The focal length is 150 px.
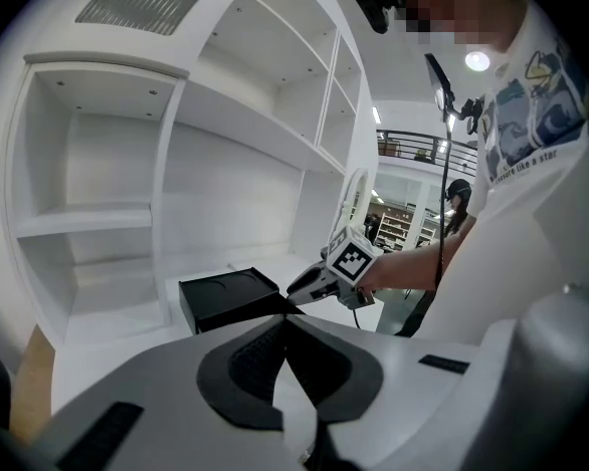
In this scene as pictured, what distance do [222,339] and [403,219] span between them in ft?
16.826

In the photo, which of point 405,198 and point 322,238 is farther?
point 405,198

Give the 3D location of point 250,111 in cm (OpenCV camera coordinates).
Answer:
(-8.9, -26.4, 26.5)

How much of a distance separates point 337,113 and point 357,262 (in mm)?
771

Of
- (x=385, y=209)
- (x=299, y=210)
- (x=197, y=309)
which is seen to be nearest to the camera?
(x=197, y=309)

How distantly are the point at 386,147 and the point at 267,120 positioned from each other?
15.348ft

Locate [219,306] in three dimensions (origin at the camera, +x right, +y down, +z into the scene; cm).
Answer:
(-16.8, 16.1, 29.8)

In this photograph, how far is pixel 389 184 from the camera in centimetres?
381.9

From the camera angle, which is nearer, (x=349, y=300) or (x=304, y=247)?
(x=349, y=300)

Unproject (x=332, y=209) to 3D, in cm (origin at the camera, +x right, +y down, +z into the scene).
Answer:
(18.9, -13.1, 74.8)

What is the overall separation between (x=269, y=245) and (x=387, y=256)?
0.599 meters

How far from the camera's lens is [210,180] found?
45.4 centimetres

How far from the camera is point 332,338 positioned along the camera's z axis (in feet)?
0.226

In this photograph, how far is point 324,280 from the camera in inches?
11.29

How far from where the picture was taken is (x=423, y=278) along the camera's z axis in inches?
9.03

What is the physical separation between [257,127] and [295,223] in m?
0.591

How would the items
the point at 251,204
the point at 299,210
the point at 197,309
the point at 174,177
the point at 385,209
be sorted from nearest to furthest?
the point at 197,309
the point at 174,177
the point at 251,204
the point at 299,210
the point at 385,209

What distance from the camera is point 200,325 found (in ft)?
0.793

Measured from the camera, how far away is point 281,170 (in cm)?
69.0

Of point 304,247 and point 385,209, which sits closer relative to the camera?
point 304,247

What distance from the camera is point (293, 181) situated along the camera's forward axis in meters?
0.781

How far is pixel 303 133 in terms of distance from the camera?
1.535 ft

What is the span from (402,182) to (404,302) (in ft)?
10.204
